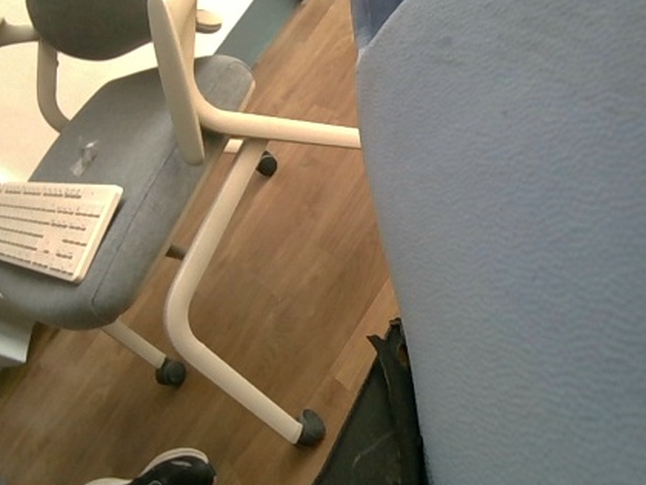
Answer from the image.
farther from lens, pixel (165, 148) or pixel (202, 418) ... pixel (202, 418)
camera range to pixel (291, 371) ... 109.2 centimetres
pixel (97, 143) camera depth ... 90.8 centimetres
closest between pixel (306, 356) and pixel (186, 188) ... pixel (186, 188)
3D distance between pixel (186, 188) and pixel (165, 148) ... 5.8 centimetres
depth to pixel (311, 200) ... 132.4 centimetres
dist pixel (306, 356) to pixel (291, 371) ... 3.8 centimetres
